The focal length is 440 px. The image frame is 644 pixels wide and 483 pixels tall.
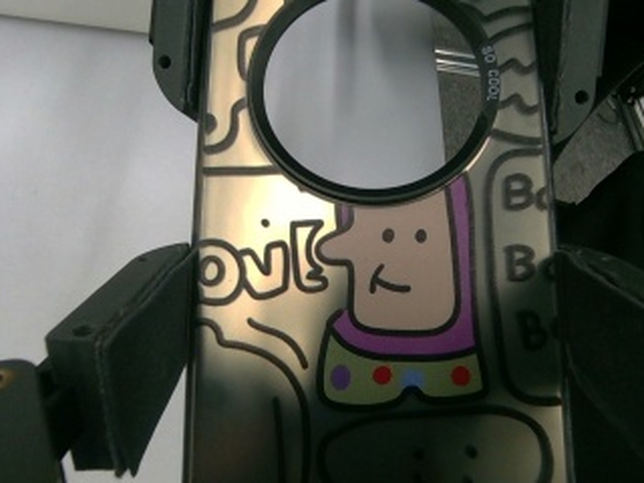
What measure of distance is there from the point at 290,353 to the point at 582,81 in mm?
85

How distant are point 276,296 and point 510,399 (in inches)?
1.86

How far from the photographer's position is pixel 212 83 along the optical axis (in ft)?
0.30

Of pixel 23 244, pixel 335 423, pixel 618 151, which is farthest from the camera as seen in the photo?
pixel 618 151

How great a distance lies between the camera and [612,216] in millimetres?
264

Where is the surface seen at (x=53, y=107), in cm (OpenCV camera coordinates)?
(-13.7, -6.8, 22.2)

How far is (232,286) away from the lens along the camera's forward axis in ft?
0.28

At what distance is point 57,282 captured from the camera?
182 millimetres

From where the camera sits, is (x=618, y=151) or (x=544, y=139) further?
(x=618, y=151)

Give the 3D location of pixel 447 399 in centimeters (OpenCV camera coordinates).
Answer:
(2.3, 2.9, 8.0)

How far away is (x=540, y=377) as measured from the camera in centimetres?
8.0

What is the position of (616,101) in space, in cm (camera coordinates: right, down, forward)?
(83.9, -39.8, 122.9)

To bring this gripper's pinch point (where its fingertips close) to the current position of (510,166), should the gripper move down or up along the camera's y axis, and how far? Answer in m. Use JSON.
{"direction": "up", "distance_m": 0.023}

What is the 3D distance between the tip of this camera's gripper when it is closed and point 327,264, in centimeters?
2.9

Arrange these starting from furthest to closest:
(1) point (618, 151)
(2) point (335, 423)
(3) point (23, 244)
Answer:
(1) point (618, 151) > (3) point (23, 244) > (2) point (335, 423)

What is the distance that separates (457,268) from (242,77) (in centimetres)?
6.0

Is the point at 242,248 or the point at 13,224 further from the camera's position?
the point at 13,224

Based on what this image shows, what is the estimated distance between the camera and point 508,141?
89 mm

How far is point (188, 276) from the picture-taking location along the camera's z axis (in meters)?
0.09

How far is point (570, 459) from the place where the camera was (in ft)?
0.26

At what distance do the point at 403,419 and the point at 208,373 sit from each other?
0.122 feet

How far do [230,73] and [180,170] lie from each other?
0.13 metres

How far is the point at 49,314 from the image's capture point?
0.18 meters

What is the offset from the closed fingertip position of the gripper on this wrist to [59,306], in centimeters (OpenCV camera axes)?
(-11.7, 1.9, 6.4)

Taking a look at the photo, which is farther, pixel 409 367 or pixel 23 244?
pixel 23 244

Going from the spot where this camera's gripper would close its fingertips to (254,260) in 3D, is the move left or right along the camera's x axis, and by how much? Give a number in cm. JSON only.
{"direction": "left", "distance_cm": 2.4}

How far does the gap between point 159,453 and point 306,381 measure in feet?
0.35
